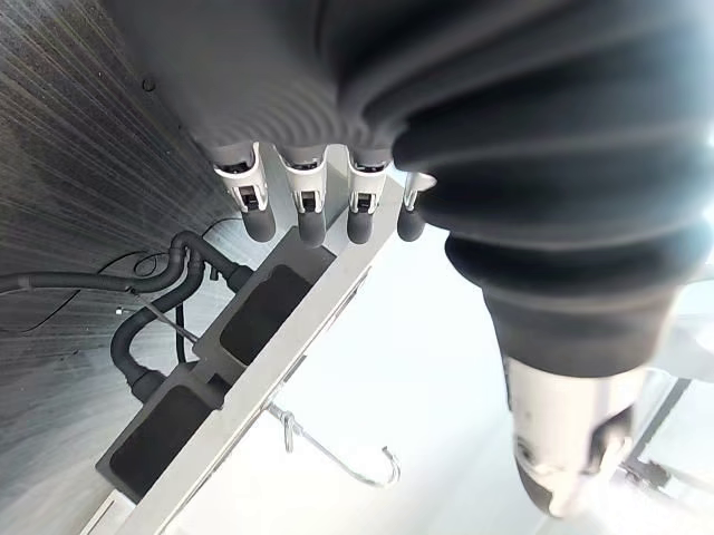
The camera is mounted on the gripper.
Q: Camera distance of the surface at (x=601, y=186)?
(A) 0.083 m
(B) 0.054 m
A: (B) 0.054 m
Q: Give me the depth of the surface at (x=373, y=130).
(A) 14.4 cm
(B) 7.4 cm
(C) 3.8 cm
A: (B) 7.4 cm
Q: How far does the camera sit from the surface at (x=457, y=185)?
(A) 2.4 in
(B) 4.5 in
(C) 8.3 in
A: (A) 2.4 in
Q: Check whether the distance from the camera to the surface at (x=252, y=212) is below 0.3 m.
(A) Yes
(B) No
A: (A) Yes
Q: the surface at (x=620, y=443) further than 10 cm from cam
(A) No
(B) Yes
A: (A) No
